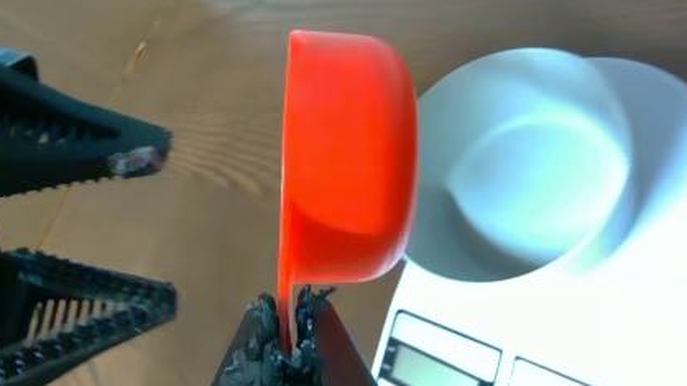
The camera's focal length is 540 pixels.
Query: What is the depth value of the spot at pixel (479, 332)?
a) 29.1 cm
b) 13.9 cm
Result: a
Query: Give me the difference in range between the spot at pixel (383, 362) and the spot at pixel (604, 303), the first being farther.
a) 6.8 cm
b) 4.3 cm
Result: a
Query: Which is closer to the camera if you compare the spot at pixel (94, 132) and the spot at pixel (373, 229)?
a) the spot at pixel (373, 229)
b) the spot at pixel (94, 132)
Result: a
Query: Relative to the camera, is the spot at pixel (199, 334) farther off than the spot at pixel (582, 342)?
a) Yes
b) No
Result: a
